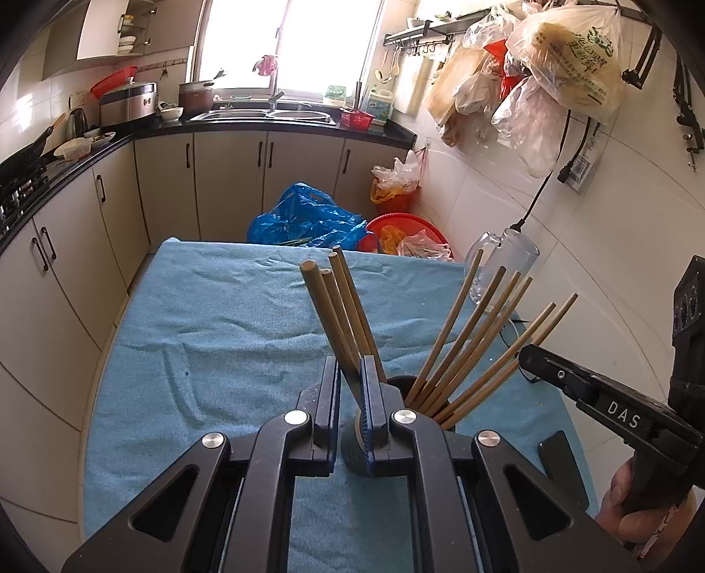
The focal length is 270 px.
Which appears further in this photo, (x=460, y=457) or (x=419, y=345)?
(x=419, y=345)

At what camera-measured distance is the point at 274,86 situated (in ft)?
3.937

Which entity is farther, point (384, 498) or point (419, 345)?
point (419, 345)

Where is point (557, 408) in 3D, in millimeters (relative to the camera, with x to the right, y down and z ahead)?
(360, 199, 338)

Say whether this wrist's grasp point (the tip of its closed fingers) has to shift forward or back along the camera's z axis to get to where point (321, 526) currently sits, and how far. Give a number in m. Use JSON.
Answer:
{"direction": "forward", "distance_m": 0.057}

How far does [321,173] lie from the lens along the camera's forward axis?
124.5cm

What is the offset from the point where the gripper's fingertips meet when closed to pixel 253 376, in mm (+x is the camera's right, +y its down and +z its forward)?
(-113, 61, 162)

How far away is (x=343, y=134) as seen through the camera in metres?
1.120

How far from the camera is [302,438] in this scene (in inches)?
2.92

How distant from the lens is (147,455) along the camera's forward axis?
0.183 meters

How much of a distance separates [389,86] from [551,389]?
5.532 ft

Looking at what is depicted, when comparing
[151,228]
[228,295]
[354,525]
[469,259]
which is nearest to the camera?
[354,525]

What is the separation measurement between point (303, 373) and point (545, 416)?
0.389 metres

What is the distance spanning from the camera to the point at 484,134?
683 millimetres

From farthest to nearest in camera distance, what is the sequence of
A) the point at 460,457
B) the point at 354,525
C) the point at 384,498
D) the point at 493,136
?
the point at 493,136 > the point at 384,498 > the point at 354,525 > the point at 460,457

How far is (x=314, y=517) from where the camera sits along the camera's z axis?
0.194m

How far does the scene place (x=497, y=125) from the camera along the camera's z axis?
0.495 metres

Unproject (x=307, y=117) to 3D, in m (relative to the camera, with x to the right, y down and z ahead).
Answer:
(-0.229, -0.945, 1.212)

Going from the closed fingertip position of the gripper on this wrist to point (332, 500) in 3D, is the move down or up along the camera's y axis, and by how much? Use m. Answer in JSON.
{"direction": "down", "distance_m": 0.169}

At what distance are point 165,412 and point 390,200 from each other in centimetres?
111.1

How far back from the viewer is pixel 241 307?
1.174 ft

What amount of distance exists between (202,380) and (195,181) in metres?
1.243

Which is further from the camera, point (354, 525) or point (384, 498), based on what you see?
point (384, 498)

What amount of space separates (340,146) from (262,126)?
0.388m

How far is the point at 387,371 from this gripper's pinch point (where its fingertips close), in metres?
0.223

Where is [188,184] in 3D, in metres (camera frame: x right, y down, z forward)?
(-0.826, -0.560, 1.117)

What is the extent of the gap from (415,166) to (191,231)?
122.4 cm
